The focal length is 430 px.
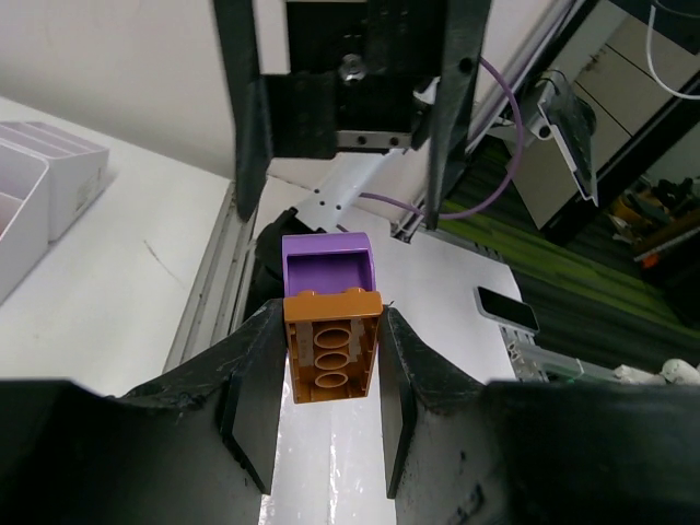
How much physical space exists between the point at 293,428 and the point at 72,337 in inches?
10.84

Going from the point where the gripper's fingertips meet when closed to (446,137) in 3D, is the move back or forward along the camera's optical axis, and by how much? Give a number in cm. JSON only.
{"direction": "forward", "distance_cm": 5.2}

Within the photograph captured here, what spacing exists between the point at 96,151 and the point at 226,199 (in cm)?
22.8

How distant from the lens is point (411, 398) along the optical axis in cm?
7.4

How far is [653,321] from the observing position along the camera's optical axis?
11.174ft

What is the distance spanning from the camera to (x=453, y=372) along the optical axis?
87 millimetres

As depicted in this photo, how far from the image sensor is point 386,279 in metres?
0.794

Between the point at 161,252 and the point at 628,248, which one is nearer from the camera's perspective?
the point at 161,252

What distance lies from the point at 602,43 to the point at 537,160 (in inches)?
38.82

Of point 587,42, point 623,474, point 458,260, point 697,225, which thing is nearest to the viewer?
point 623,474

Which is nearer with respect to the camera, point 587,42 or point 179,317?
point 179,317

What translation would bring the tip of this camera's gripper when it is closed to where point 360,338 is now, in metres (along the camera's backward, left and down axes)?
(-0.001, -0.010, 0.008)

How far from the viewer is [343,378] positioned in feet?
0.552

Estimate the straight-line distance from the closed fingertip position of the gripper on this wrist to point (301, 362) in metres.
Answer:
0.024

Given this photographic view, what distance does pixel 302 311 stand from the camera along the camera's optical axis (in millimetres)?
136

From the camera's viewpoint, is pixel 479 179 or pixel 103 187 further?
pixel 479 179

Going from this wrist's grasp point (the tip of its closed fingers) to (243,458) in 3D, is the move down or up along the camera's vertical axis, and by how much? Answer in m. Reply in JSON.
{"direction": "down", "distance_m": 0.021}

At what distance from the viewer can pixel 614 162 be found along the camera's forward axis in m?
3.091

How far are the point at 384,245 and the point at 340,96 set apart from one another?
2.032 ft

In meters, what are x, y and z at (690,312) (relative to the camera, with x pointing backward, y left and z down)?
(-3.653, -2.931, 0.393)

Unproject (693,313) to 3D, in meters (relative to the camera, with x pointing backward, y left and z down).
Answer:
(-3.634, -2.943, 0.401)

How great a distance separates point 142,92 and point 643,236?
16.002 feet

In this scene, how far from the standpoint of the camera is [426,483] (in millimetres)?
64

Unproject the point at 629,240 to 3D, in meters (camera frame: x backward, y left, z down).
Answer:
(-4.361, -2.864, -0.271)

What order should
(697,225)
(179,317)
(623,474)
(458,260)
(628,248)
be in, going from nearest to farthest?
(623,474)
(179,317)
(458,260)
(697,225)
(628,248)

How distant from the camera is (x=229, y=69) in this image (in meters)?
0.209

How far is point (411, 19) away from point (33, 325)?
1.634ft
